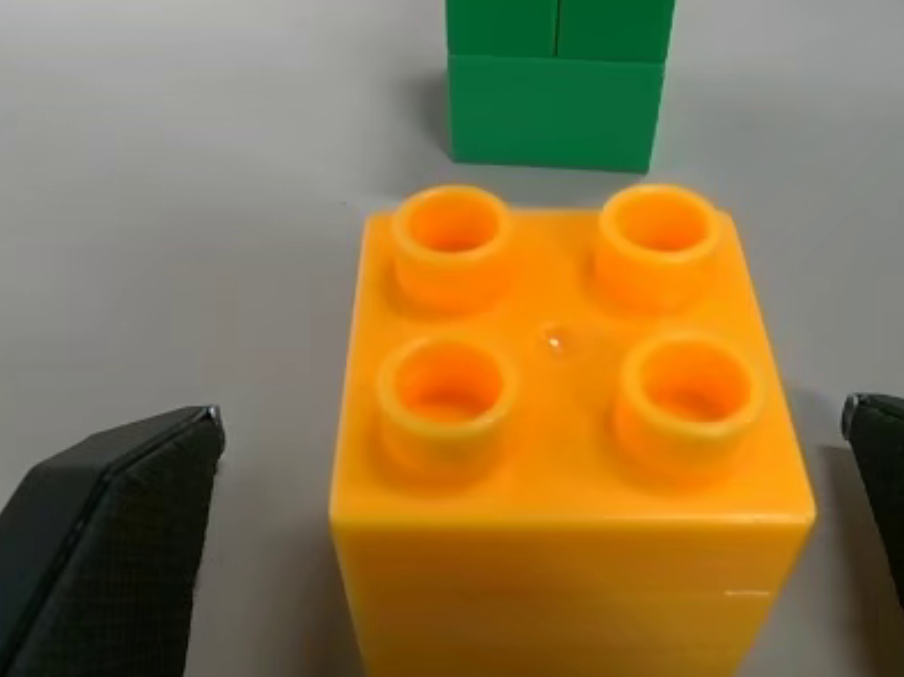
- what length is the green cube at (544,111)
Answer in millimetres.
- 30 mm
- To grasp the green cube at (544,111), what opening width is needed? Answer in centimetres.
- 1.7 cm
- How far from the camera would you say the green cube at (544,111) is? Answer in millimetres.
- 134 mm
